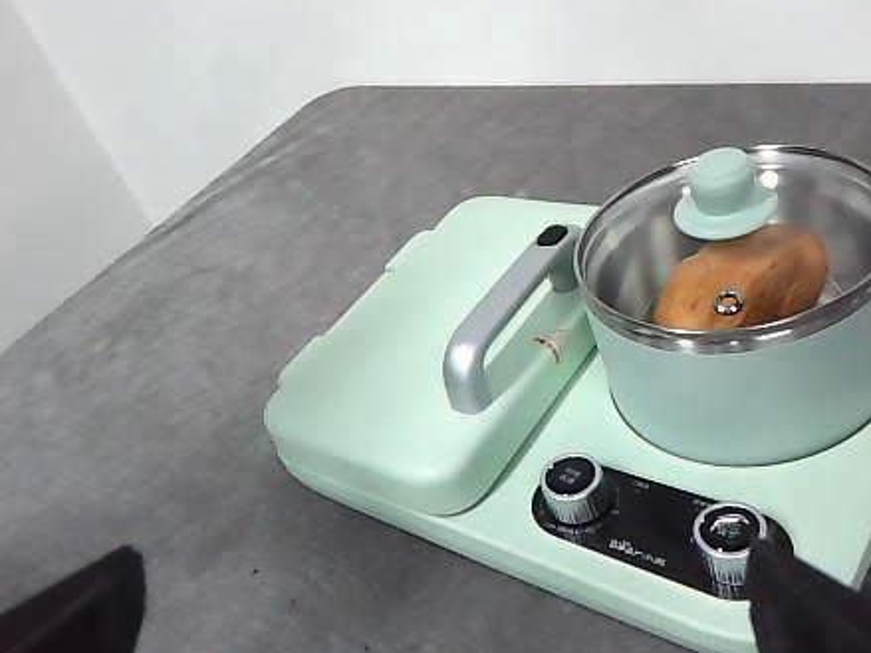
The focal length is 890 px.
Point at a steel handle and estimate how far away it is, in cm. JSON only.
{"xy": [550, 257], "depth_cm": 52.0}
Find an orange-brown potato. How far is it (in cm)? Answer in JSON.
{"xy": [778, 266], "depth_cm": 43.7}
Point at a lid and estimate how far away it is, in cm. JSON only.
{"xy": [721, 193], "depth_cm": 42.2}
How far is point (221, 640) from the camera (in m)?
0.554
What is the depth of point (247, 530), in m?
0.617
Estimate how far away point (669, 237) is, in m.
0.474
